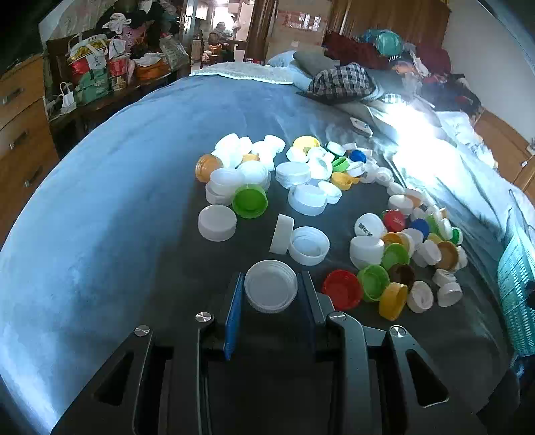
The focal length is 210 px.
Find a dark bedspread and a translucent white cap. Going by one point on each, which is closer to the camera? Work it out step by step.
Dark bedspread: at (134, 201), depth ≈ 16.5 cm
Translucent white cap: at (271, 286), depth ≈ 11.7 cm
Compare the depths: 11.7 < 16.5
Closer: translucent white cap
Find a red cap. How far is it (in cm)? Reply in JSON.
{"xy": [342, 288], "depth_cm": 13.7}
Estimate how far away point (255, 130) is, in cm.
30.7
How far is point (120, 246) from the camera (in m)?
0.133
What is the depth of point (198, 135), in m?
0.263
